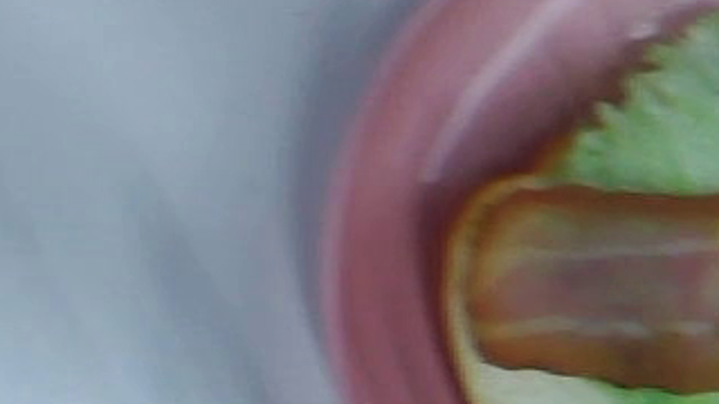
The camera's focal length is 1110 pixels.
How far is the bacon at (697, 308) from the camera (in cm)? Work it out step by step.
True size ≈ 4.5 cm
Endpoints: (695, 392), (700, 197)
Size in the image = √((700 - 695)² + (392 - 197)²) = 195 px
Depth = focal length · true size / size in the image = 1110 · 4.5 / 195 = 25.6 cm
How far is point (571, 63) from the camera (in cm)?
28.3
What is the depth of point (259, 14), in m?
0.29
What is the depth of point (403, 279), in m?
0.28
